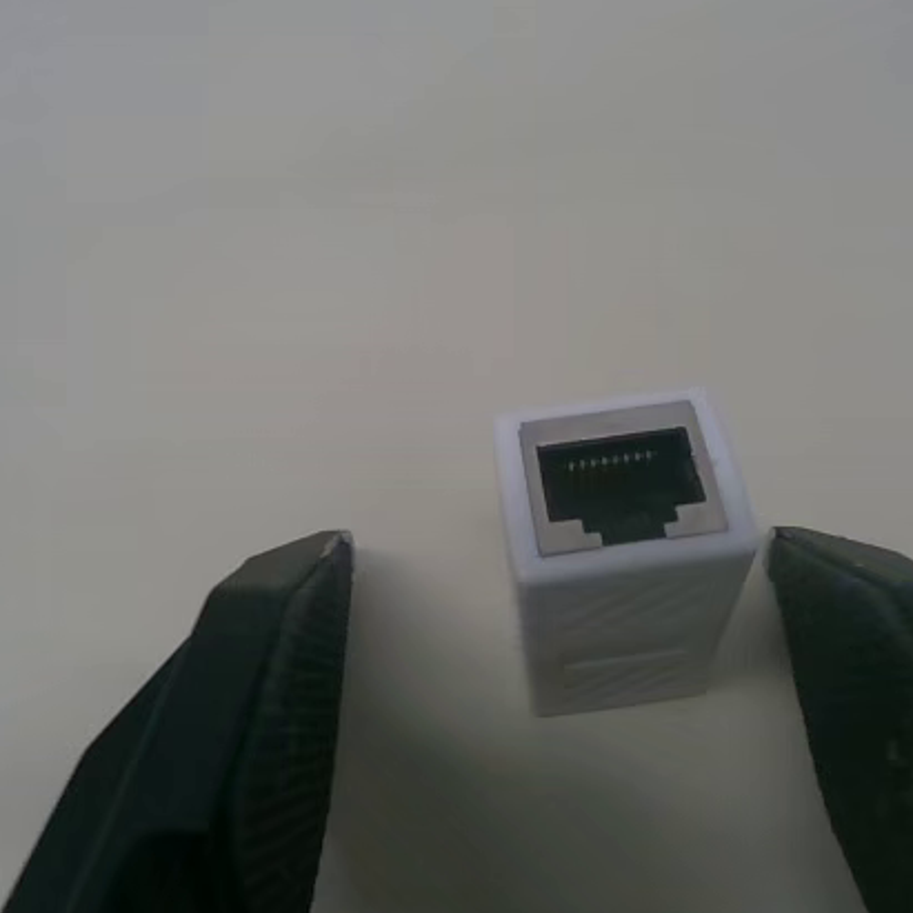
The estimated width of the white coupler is 2.2 centimetres.
